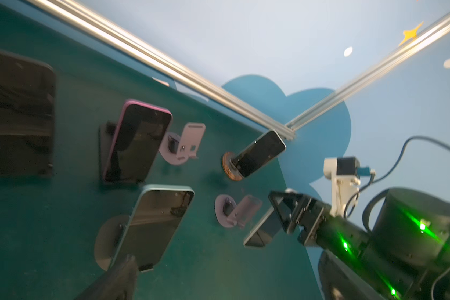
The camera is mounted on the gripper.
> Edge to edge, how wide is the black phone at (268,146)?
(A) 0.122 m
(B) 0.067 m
B
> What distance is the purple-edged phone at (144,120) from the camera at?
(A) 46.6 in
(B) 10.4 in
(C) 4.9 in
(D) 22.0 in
B
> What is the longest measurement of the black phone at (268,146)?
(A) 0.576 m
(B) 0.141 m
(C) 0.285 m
B
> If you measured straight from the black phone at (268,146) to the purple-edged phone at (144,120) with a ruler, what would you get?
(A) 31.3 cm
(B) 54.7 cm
A
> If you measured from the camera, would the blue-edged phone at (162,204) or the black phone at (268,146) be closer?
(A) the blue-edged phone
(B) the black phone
A
